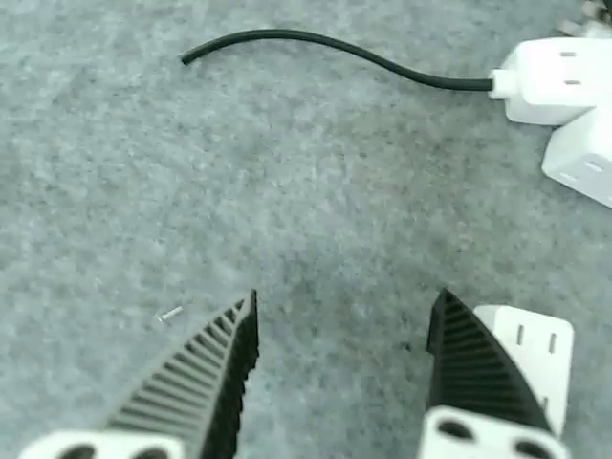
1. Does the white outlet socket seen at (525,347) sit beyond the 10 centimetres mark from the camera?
Yes.
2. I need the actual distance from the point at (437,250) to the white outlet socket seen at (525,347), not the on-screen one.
4.6 centimetres.
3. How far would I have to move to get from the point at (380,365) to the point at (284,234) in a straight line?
6.2 centimetres.
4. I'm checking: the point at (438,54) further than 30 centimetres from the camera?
No.
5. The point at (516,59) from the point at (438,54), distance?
3.1 centimetres.
